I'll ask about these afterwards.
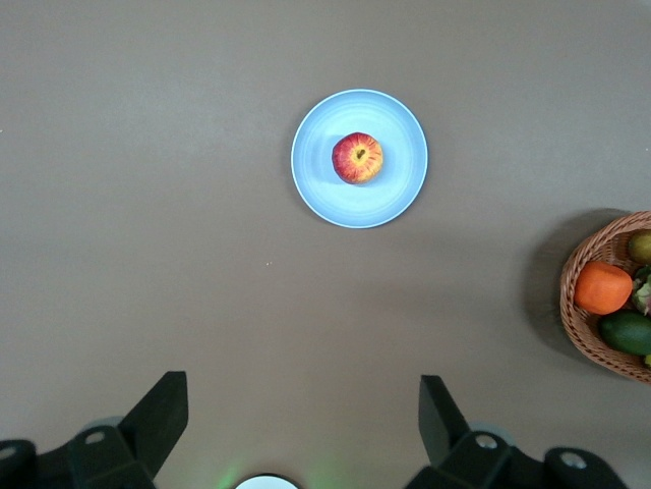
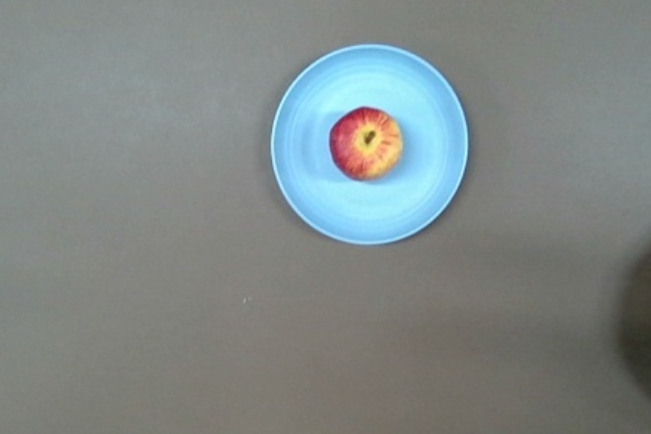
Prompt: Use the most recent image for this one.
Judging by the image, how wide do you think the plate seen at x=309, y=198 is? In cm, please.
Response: 20.0

